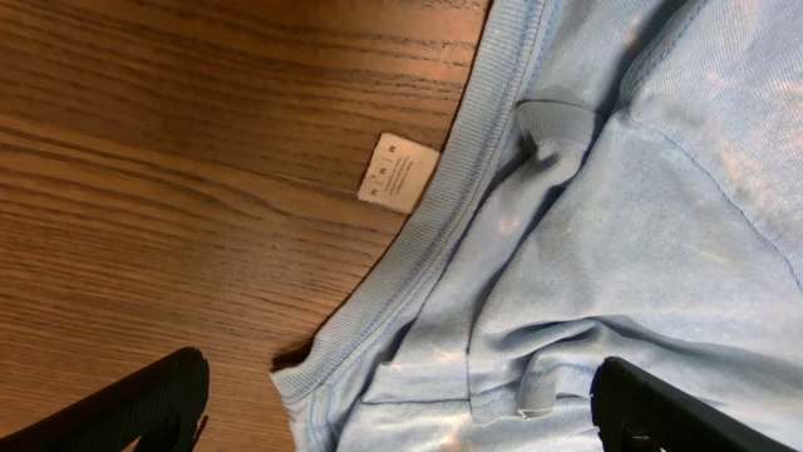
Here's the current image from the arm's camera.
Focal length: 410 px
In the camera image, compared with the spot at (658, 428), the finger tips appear higher.
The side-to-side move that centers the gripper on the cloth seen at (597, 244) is 3 in to the right.
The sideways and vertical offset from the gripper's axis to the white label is 0 in to the right and 1 in up.
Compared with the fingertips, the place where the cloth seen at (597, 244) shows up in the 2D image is higher.
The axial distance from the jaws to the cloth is 3 in.
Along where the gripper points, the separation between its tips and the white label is 3 in.
